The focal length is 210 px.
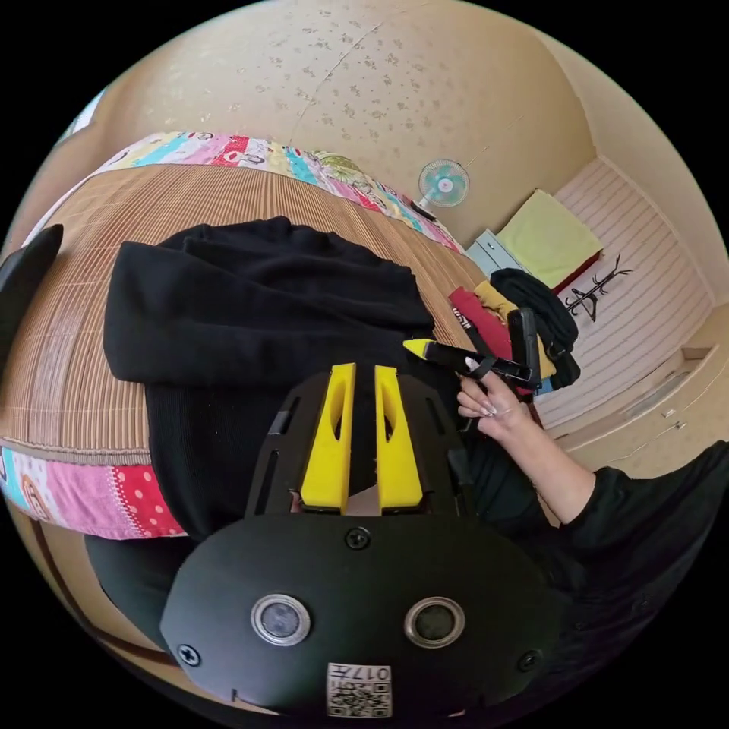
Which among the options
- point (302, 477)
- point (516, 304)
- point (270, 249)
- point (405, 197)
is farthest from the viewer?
point (405, 197)

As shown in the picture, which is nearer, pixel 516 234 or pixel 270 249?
pixel 270 249

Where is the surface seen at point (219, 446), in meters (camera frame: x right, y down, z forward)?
(-0.125, 0.064, 0.151)

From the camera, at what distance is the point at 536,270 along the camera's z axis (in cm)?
165.7

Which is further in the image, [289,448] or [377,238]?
[377,238]

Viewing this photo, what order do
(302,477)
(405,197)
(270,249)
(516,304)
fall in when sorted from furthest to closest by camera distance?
1. (405,197)
2. (516,304)
3. (270,249)
4. (302,477)

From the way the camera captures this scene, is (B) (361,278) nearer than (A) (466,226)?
Yes

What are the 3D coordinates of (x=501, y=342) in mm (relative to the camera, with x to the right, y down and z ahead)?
(383, -81, 538)

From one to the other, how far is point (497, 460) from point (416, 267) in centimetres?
60.3

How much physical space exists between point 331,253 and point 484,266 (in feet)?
7.293

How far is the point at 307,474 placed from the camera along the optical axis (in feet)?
0.222

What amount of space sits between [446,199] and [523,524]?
5.906 ft

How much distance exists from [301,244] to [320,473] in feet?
1.318

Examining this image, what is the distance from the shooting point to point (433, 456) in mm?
74

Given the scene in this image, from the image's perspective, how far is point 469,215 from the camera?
1664mm

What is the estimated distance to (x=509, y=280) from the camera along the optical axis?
1.733 ft

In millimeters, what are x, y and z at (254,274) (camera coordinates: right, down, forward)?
(-152, -131, 252)

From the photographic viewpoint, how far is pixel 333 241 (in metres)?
0.404

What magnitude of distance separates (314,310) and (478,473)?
48.2cm

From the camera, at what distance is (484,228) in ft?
6.028

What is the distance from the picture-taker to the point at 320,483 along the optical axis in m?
0.065

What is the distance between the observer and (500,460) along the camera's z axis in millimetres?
418

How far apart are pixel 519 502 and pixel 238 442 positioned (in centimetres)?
52.3
